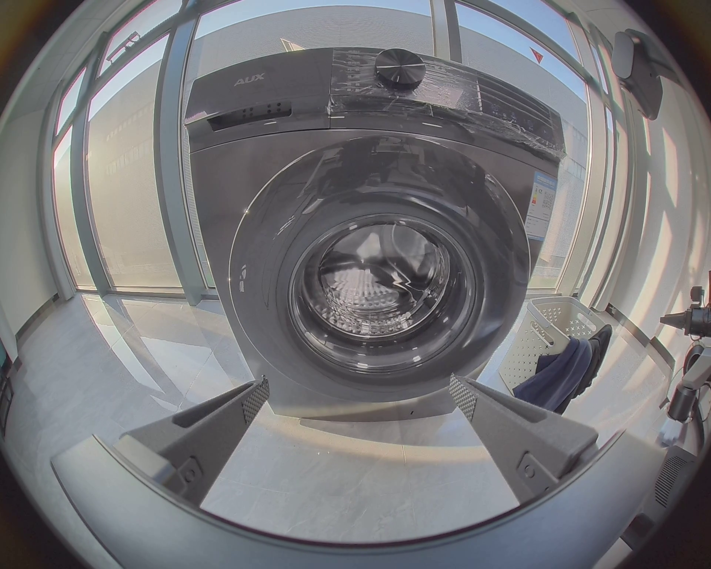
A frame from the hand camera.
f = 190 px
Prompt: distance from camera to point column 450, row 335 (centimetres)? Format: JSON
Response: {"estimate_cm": 34}

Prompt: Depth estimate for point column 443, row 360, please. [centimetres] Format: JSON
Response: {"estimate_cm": 35}

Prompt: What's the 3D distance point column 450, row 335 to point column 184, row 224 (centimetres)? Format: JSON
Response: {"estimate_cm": 141}

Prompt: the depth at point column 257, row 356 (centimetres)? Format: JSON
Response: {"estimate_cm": 38}

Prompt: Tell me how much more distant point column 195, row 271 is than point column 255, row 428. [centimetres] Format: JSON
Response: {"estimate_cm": 55}

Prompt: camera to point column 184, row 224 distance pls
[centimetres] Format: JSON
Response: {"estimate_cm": 90}

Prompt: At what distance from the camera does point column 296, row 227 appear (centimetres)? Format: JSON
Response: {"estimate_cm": 23}

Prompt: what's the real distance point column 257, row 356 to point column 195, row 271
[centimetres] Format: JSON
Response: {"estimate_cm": 108}

